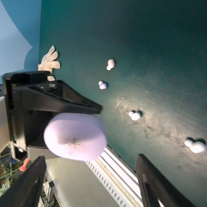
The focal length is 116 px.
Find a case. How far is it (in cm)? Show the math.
Location: (75, 137)
Edge pixels: (43, 133), (106, 139)
Span in pixels = √((106 - 43)² + (139 - 133)²) = 63 px
Real span ≈ 5.7 cm
Distance from the camera = focal length × real span / span in pixels = 116 × 5.7 / 63 = 10.5 cm
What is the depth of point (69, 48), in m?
0.440
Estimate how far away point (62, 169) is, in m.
0.599
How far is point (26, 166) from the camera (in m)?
0.737
